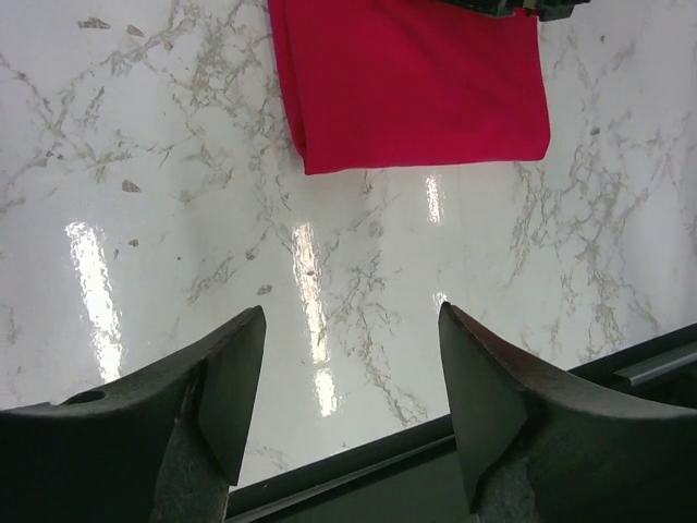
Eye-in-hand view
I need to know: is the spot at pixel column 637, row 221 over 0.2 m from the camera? Yes.
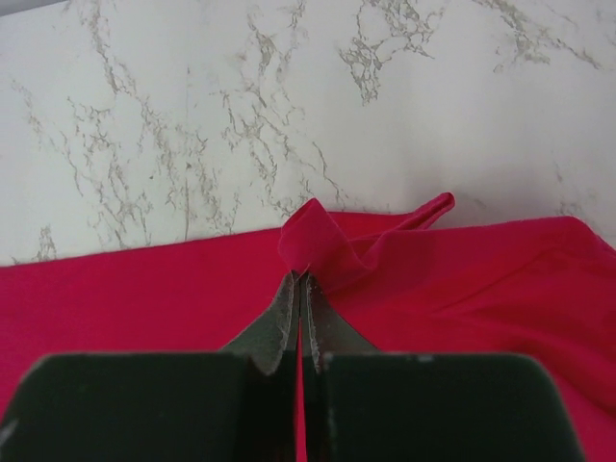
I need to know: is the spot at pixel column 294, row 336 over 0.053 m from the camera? Yes.
